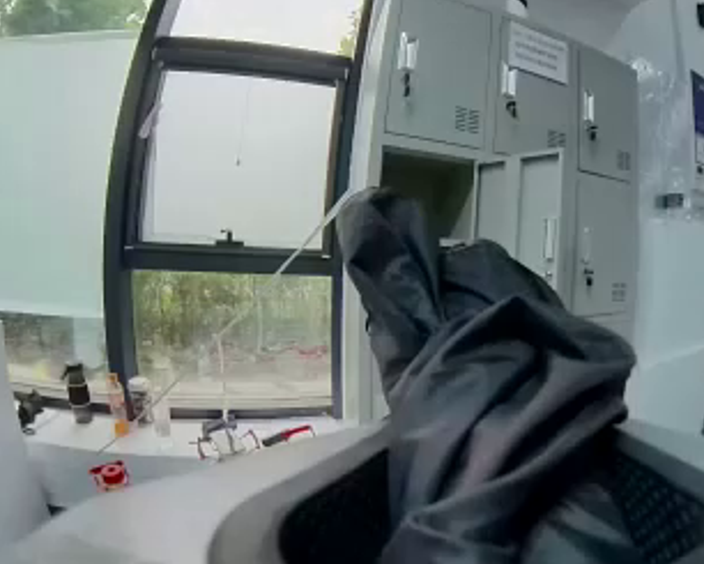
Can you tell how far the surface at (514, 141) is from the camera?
78.5 cm

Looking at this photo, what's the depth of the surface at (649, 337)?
85.3 cm

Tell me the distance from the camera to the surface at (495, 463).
7.9 cm

